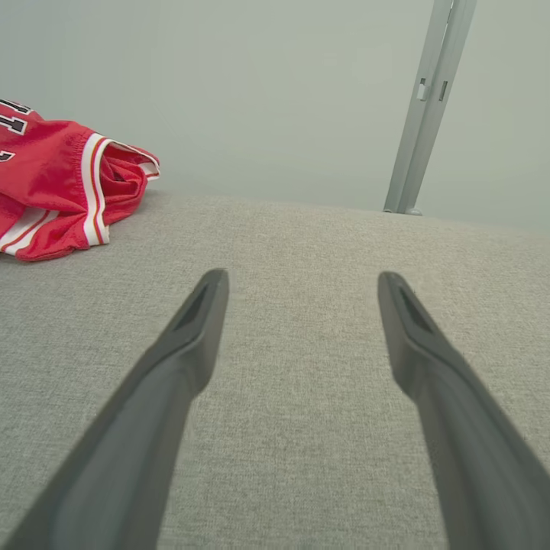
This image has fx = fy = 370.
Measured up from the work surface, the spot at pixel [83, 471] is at 13.4 cm.
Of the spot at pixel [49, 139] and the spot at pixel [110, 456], the spot at pixel [110, 456] is higher.
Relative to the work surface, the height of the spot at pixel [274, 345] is 0.0 cm.
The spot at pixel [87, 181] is 3.7 cm above the work surface.
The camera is 19.4 cm above the work surface.
